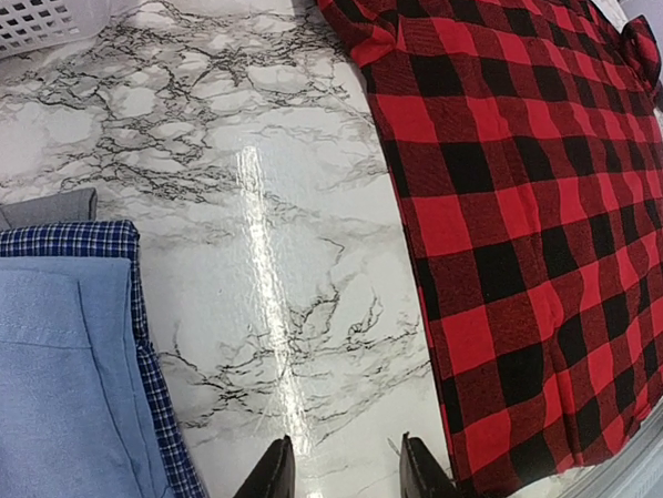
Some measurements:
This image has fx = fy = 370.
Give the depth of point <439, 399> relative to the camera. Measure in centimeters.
Approximately 22.1 centimeters.

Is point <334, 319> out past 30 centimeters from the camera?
No.

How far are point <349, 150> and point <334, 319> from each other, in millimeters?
Approximately 105 millimeters.

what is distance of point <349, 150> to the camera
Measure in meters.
Approximately 0.231 meters.

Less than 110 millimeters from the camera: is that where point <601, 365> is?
No.

